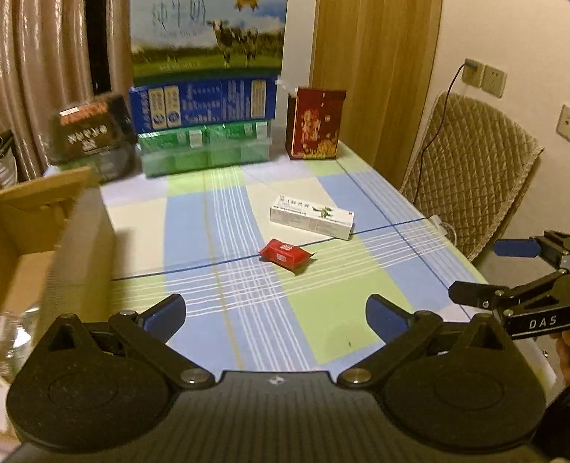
[request] How far is pixel 315,37 from me, looking through this camera? Measure in centimetres.
[reply] 60.6
[request] Work out whether pixel 322,296 or pixel 409,125 is the more distant one.
[reply] pixel 409,125
[request] How much deeper does pixel 236,238 sit in the image than pixel 132,352? Measure in centimetres.
[reply] 32.8
[request] I'd like to know the distance between pixel 132,352 and pixel 322,296. Measure in centimetres.
[reply] 28.2
[request] Compute the depth of pixel 109,151 in camera coordinates. Measure in centimetres.
[reply] 43.5
[request] depth from camera for pixel 276,234
Measure in centimetres.
[reply] 41.1
